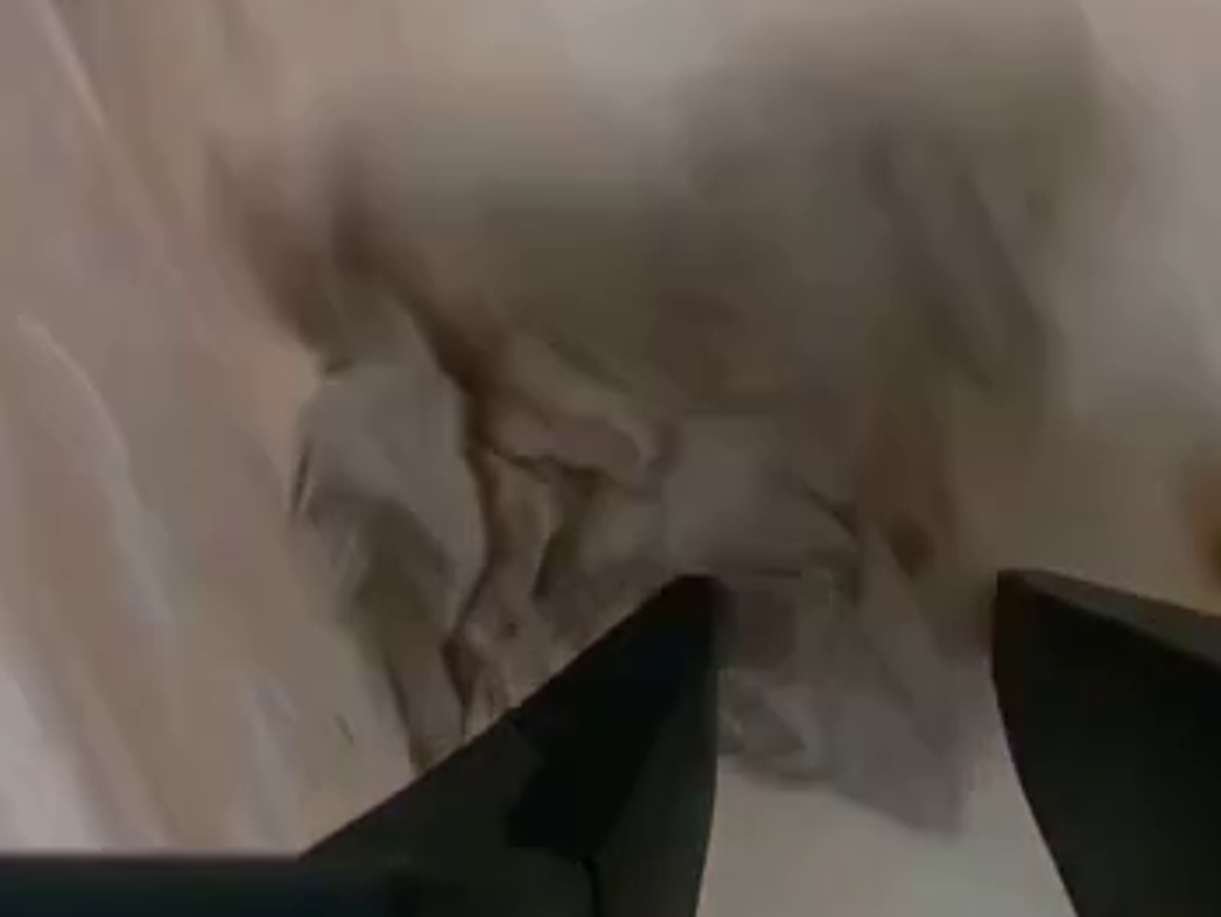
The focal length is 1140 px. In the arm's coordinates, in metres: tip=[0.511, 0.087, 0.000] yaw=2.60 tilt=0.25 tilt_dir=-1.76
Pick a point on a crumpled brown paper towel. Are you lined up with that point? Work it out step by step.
Crumpled brown paper towel: at (641, 516)
Where the gripper would land: (860, 614)
Gap right in the picture ≈ -0.020 m
Gap up in the picture ≈ 0.010 m
Picture right, in the arm's axes = (cos(yaw), sin(yaw)) = (cos(2.60), sin(2.60)) = (-0.857, 0.516)
Picture up, in the arm's axes = (-sin(yaw), cos(yaw)) = (-0.516, -0.857)
Move = gap right × picture right + gap up × picture up = -0.020 × (-0.857, 0.516) + 0.010 × (-0.516, -0.857) = (0.012, -0.019) m
Target = tip + move = (0.511, 0.087) + (0.012, -0.019) = (0.523, 0.068) m
Distance to move = √(0.012² + (-0.019)²) = 0.022 m
Lined up (within 0.02 m)? 0.022 ≥ 0.02, so no
